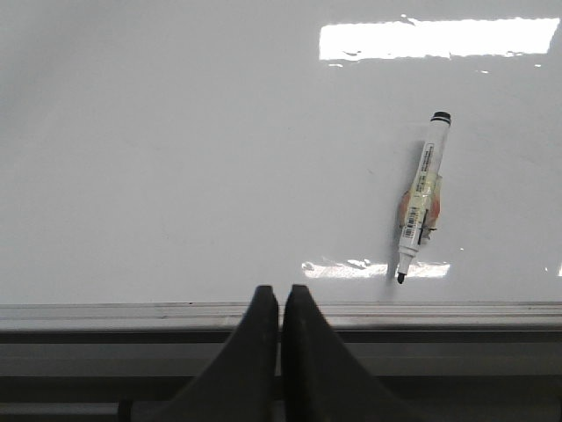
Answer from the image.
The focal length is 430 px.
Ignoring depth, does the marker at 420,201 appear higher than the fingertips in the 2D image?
yes
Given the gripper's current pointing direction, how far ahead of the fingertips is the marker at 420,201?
8.0 inches
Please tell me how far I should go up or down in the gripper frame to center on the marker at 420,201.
1.9 inches down
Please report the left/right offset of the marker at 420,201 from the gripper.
4.2 inches right
